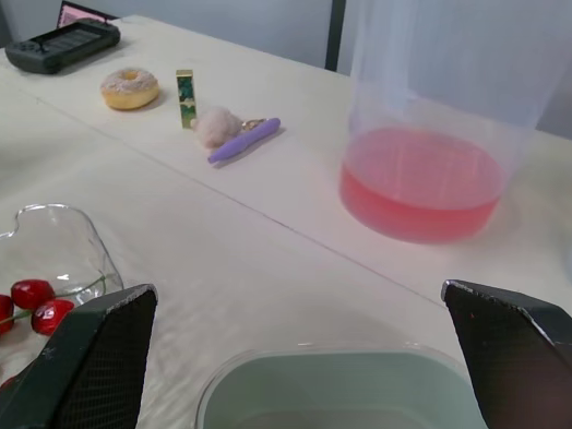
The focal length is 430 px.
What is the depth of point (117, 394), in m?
0.074
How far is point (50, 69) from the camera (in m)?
0.696
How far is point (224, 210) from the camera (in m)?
0.448
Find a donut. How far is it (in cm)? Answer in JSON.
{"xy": [130, 87], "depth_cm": 59.9}
